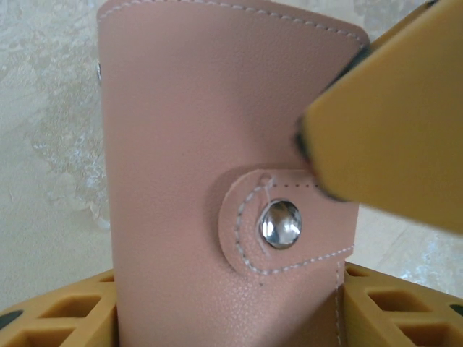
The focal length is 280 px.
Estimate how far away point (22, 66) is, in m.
0.271
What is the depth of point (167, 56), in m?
0.055
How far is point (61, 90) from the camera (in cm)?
26.7
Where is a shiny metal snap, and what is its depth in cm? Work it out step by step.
Position in the image: (280, 220)
Endpoints: (280, 199), (280, 249)
Apparent size = 249 - 199 = 50 px
Physical size ~ 1.0 cm
Distance from the camera = focal length * physical size / apparent size = 280 * 1.0 / 50 = 5.6 cm
